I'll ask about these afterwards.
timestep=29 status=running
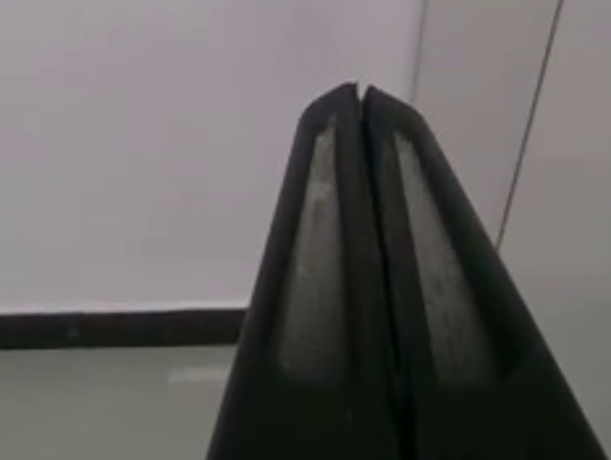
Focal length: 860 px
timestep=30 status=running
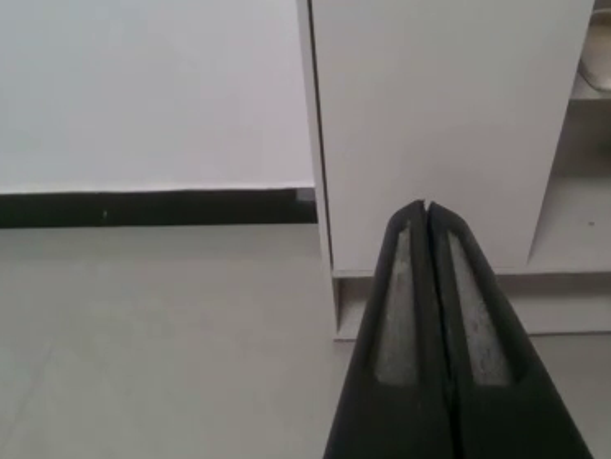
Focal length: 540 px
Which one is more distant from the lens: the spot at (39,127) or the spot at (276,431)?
spot at (39,127)
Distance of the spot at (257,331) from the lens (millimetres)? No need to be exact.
861
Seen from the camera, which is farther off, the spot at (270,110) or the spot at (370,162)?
spot at (270,110)
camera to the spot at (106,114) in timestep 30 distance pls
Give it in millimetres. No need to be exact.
925
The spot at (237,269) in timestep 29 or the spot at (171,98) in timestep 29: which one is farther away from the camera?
spot at (237,269) in timestep 29
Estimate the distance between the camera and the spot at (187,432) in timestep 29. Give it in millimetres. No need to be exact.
1138
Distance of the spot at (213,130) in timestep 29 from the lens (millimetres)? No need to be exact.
929
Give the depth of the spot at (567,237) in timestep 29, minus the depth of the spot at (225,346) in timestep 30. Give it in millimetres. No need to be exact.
-232
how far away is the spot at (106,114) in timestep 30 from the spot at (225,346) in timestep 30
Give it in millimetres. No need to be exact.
420
